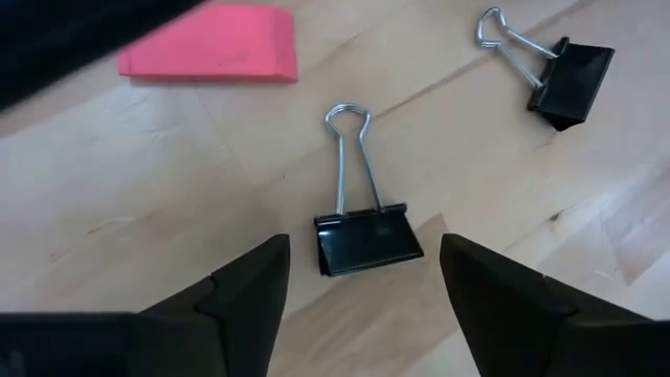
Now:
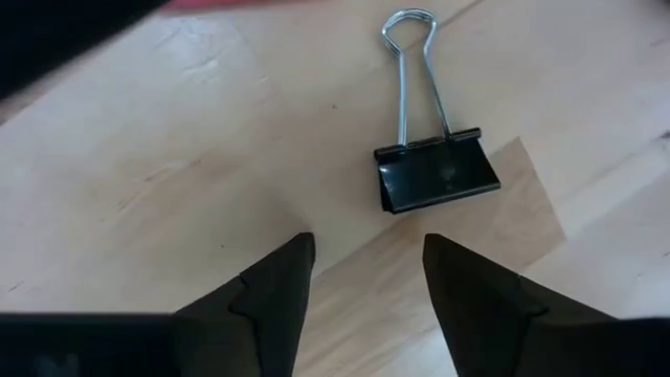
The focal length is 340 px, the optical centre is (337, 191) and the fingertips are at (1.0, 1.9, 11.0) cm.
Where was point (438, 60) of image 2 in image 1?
[372, 145]
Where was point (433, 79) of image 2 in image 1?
[367, 161]
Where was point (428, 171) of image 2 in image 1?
[362, 238]
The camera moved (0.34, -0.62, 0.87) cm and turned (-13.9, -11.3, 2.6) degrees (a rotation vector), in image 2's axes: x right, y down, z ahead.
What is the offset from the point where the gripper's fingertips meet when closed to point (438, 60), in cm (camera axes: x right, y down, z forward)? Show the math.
In image 1: (372, 145)
Lens distortion: small, but the parallax is too slight for a reliable depth
Depth ≈ 9.0 cm
Right of the camera = (x - centre x) · depth / focal length = (438 - 337) · 9.0 / 340 = 2.7 cm
Down from the camera = (y - centre y) · depth / focal length = (60 - 191) · 9.0 / 340 = -3.5 cm
Offset = (right, down, depth) - fingertips = (2.7, -3.5, 9.0) - (1.0, 1.9, 11.0) = (1.7, -5.4, -2.0) cm
If I closed now, would that point be between the fingertips? no
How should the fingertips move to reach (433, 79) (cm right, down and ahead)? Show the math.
In image 1: (367, 161)
Lens distortion: small
Without the rotation = (367, 161) rotated by (13.9, 11.3, -2.6) degrees = (437, 68)
Shift in y = 68 - 79 = -11 px
Pixels from centre = 68 - 191 = -123 px
Depth = (focal length · move down - pixels from centre · move ahead) / shift = (340 · (-0.62) - (-123) · 0.87) / (-11) = (-210.8 - (-107.01)) / (-11) = -103.79 / (-11) = 9.4 cm
Right of the camera = (x - centre x) · depth / focal length = (433 - 337) · 9.4 / 340 = 2.7 cm
Down from the camera = (y - centre y) · depth / focal length = (79 - 191) · 9.4 / 340 = -3.1 cm
Offset = (right, down, depth) - fingertips = (2.7, -3.1, 9.4) - (1.0, 1.9, 11.0) = (1.7, -5.0, -1.6) cm
If I closed now, would that point be between the fingertips? no
